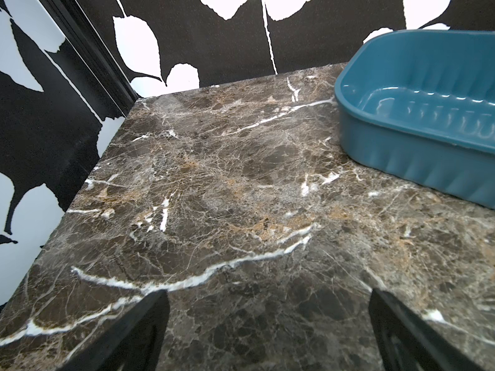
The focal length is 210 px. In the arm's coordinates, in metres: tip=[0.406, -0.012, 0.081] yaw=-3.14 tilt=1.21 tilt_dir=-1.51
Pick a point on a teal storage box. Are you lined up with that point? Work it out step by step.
Teal storage box: pixel (461, 171)
Where the gripper would land if lowered vertically: (284, 328)
Error right in the image ≈ 0.139 m
Error up in the image ≈ 0.083 m
Image right, in the arm's axes = (cos(yaw), sin(yaw)) = (cos(-3.14), sin(-3.14)) = (-1.000, -0.002)
Image up, in the arm's axes = (-sin(yaw), cos(yaw)) = (0.002, -1.000)
Move = error right × image right + error up × image up = 0.139 × (-1.000, -0.002) + 0.083 × (0.002, -1.000) = (-0.139, -0.083) m
Target = tip + move = (0.406, -0.012) + (-0.139, -0.083) = (0.267, -0.095) m
Distance to move = √((-0.139)² + (-0.083)²) = 0.162 m
Lined up (within 0.02 m)? 0.162 ≥ 0.02, so no
